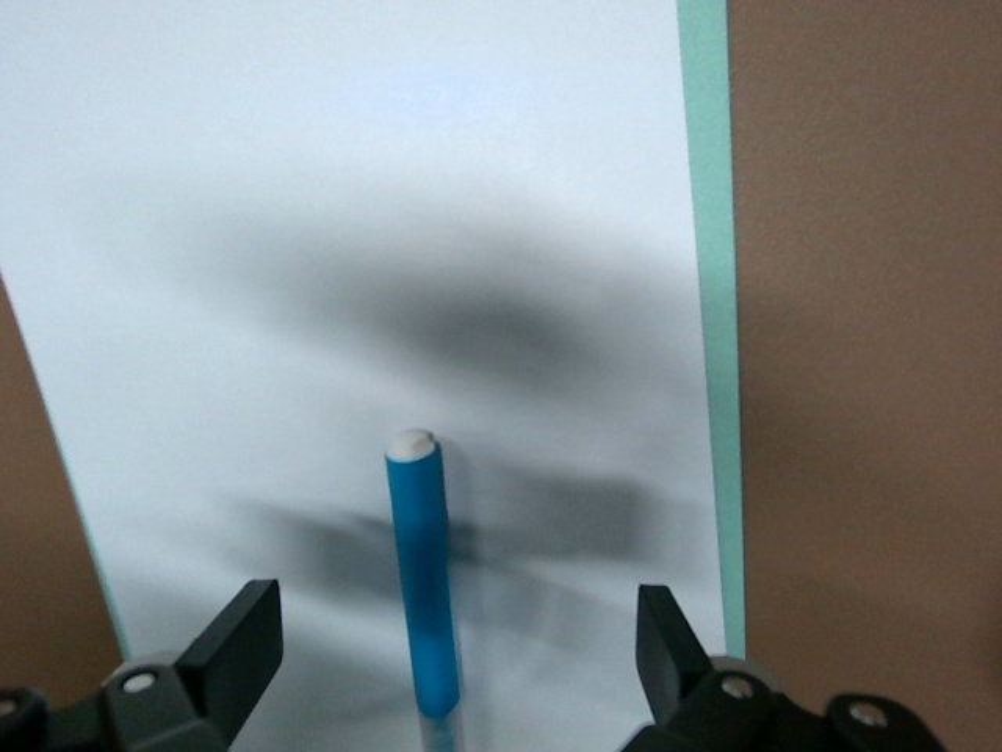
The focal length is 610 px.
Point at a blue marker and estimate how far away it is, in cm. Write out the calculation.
Location: (425, 577)
Endpoints: (403, 594), (450, 588)
Span in pixels = √((450 − 403)² + (594 − 588)²) = 47 px
Real span ≈ 1.5 cm
Depth = focal length × real span / span in pixels = 610 × 1.5 / 47 = 19.5 cm
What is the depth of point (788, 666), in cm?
21.5
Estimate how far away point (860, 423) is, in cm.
19.2
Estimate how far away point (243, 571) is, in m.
0.210
